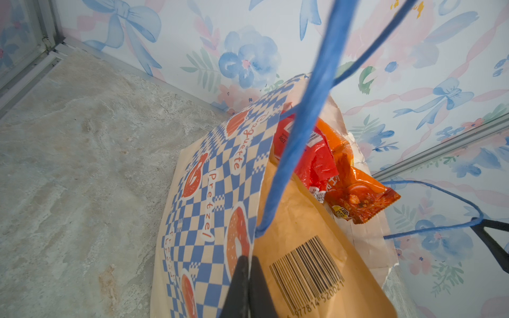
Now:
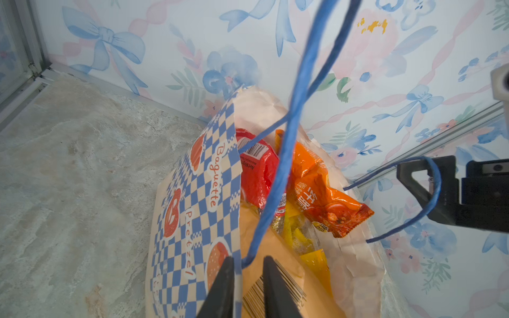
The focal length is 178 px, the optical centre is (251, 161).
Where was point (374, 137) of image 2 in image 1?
[392, 133]
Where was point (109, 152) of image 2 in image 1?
[123, 133]
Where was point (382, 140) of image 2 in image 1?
[400, 136]
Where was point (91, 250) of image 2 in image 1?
[104, 230]
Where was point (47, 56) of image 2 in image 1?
[60, 30]
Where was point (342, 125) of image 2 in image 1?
[360, 119]
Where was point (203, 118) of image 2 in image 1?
[216, 104]
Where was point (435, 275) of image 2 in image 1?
[447, 278]
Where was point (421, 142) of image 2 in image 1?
[442, 141]
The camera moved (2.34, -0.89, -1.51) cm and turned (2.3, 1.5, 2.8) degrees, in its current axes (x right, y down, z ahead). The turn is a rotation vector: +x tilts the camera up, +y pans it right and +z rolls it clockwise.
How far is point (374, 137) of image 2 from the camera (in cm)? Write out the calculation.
In image 1: (392, 133)
Lens distortion: small
Without the rotation = (392, 133) rotated by (-2.3, -1.5, -2.8) degrees = (382, 134)
Parallax in x = 382 − 374 = 8 px, too small to triangulate
Depth by eye ≈ 69.4 cm
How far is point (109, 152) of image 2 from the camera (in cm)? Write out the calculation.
In image 1: (123, 133)
Lens distortion: small
Without the rotation = (123, 133) rotated by (-2.3, -1.5, -2.8) degrees = (115, 146)
Parallax in x = 115 − 109 = 6 px, too small to triangulate
Depth by eye ≈ 35.3 cm
